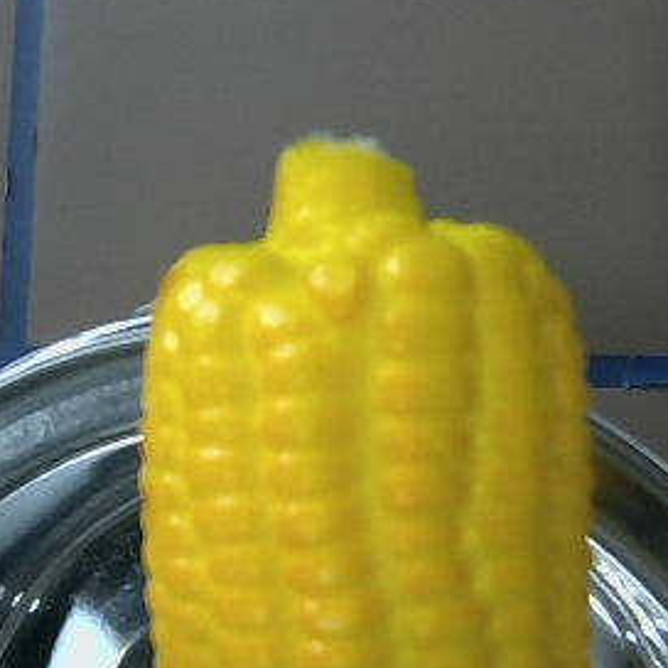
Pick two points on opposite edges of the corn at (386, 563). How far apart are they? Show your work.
True size ~ 5.1 cm
Opposite edges: (146, 563), (585, 563)
Apparent size = 585 - 146 = 439 px
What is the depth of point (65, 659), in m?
0.304
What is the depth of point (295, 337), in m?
0.121
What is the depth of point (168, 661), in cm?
13.5
